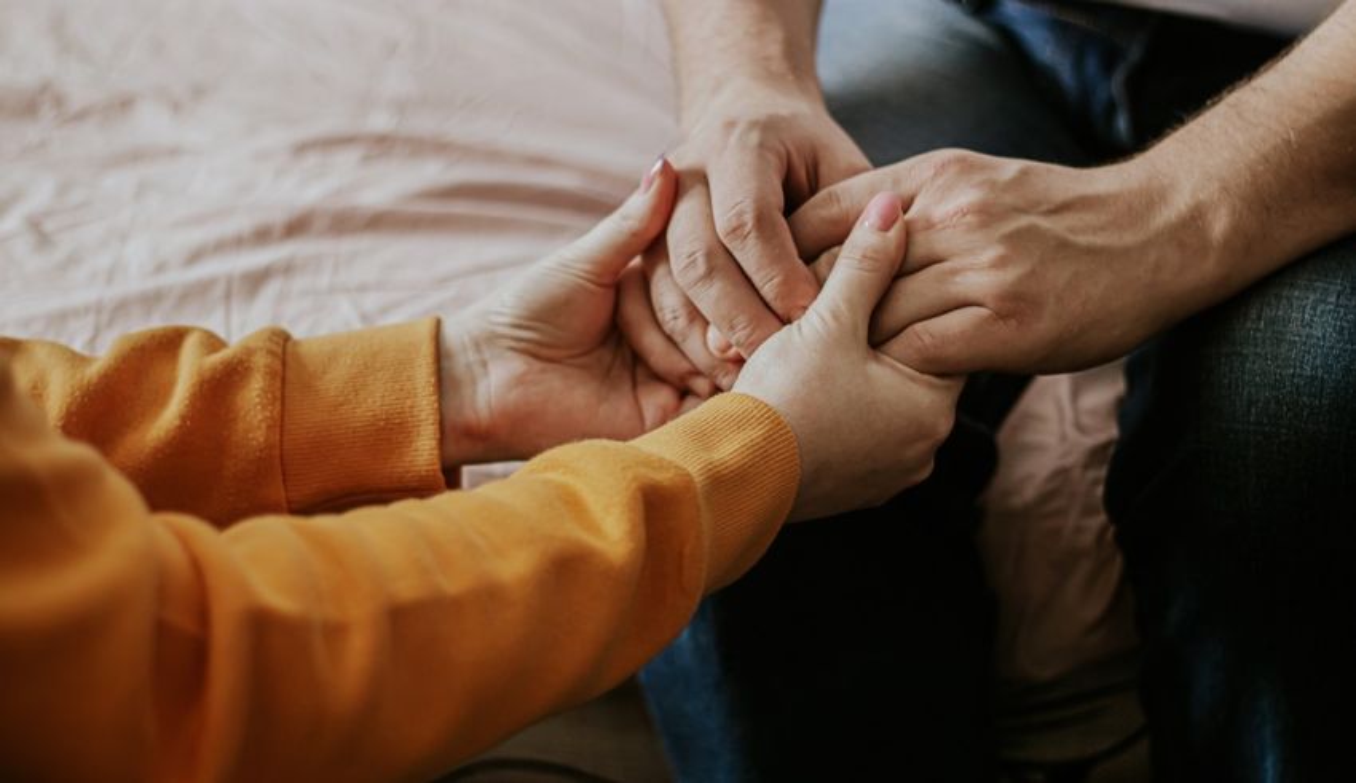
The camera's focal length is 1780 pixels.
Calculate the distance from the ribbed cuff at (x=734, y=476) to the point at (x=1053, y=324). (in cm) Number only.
18.2

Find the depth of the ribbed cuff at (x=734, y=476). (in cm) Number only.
71.6

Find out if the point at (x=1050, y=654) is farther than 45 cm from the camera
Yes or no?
Yes

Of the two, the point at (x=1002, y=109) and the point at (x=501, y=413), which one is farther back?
point at (x=1002, y=109)

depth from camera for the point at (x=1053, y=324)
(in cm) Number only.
80.2

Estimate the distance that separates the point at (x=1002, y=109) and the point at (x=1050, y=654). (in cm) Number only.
29.9

